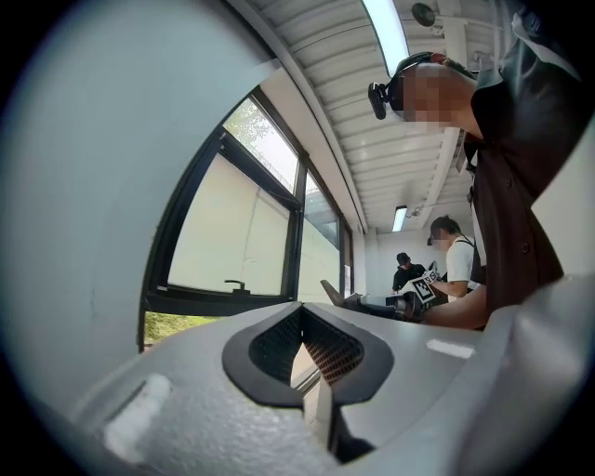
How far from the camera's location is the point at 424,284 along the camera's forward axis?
26.9cm

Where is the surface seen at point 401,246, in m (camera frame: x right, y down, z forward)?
(2.900, 0.345, 3.448)

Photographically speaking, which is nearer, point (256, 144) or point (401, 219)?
point (256, 144)

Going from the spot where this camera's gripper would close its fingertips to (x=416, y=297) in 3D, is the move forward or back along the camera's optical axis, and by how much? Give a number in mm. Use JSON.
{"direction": "forward", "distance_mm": 140}

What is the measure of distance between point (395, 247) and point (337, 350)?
4.400 meters

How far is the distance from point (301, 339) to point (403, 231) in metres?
4.634

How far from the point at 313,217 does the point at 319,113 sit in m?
1.218

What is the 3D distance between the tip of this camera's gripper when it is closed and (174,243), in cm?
58.8

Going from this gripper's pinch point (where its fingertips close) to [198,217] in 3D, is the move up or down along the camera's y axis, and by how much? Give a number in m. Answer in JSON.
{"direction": "up", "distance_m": 0.137}

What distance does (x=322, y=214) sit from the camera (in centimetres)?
209.3

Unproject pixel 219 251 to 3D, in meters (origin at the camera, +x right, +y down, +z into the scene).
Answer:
(-0.406, 0.087, 0.666)

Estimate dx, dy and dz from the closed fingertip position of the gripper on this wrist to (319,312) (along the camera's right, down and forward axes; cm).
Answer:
(0.6, 0.0, -2.2)

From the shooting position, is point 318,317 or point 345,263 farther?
point 345,263

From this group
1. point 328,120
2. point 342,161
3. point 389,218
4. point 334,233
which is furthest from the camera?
point 389,218

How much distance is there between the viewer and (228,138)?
642mm

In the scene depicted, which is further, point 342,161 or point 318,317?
point 342,161

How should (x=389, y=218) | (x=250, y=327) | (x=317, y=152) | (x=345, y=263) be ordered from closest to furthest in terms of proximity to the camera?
(x=250, y=327)
(x=317, y=152)
(x=345, y=263)
(x=389, y=218)

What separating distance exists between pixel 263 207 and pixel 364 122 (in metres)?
1.646

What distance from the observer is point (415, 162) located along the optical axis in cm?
170.0

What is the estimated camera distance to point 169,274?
1.438ft

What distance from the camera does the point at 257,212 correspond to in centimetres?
94.5

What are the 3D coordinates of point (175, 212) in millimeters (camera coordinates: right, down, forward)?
(-484, -88, 443)

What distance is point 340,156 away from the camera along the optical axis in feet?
5.719

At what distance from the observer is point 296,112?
1.157 meters

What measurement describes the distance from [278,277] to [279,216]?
1.645 ft

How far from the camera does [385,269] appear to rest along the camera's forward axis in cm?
341.8

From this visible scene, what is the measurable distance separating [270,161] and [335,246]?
179.0cm
